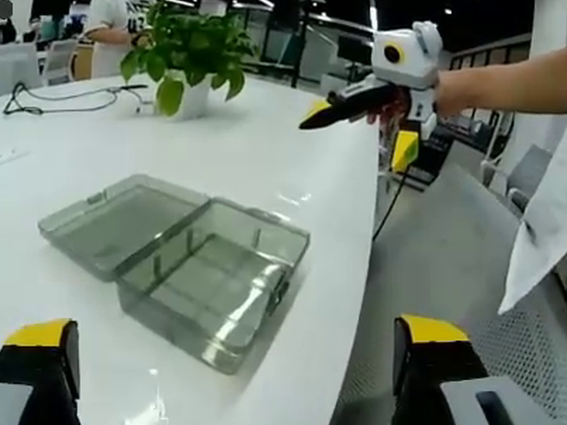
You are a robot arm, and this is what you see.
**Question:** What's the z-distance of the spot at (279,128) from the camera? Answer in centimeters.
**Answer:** Estimated at 82.2cm.

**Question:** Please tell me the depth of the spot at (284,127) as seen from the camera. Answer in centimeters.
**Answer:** Around 84.6cm.

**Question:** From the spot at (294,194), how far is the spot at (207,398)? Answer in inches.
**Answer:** Just about 13.8in.

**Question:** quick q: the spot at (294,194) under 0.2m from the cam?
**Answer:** no

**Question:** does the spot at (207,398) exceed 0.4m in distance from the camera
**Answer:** no

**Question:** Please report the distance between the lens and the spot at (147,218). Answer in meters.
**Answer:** Somewhere near 0.289m.

